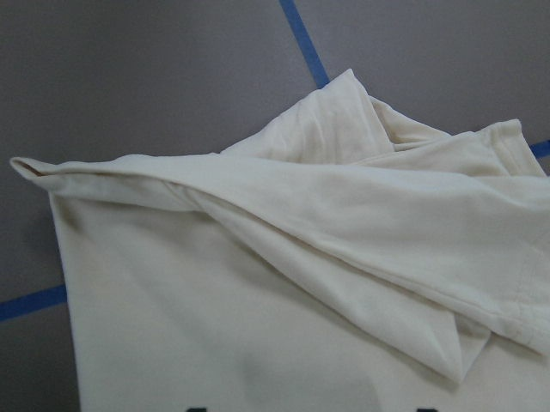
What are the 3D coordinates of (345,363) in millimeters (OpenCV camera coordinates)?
(35, 80, 201)

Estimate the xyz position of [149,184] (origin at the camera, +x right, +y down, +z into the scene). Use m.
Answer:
(-0.069, -0.011, 0.217)

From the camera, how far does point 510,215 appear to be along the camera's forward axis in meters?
0.224

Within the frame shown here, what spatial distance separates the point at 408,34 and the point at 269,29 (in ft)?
0.336

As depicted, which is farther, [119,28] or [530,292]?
[119,28]

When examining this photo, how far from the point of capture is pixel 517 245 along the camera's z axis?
8.90 inches

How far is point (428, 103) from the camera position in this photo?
0.891 feet

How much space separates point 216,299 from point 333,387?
0.243 ft

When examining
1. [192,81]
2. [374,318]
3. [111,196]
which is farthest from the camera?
[192,81]

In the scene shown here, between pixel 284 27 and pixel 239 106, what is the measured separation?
0.075 meters

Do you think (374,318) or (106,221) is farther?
(106,221)

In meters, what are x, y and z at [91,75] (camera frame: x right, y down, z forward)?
(-0.126, -0.088, 0.271)

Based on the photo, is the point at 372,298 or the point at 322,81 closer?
the point at 372,298

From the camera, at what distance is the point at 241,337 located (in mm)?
206

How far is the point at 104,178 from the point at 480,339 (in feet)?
0.709

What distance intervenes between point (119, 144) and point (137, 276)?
0.089 meters

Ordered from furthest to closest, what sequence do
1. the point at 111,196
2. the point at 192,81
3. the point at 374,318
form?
the point at 192,81 → the point at 111,196 → the point at 374,318

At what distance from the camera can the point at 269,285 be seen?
0.216 m

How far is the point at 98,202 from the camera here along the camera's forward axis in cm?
22.8

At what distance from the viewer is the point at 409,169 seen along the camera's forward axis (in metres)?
0.238

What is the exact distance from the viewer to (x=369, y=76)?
0.914 feet

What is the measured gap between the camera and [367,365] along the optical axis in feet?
0.655

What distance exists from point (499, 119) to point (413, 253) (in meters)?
0.125
